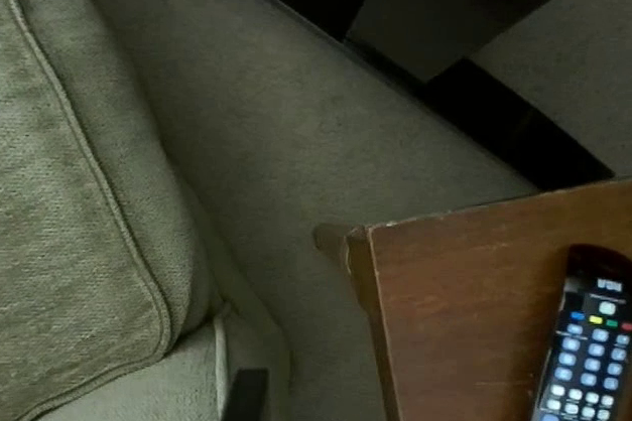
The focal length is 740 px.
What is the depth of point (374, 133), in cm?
100.6
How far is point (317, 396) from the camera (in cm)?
105.0
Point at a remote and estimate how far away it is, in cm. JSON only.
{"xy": [603, 299], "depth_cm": 40.7}
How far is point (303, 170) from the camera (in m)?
1.005
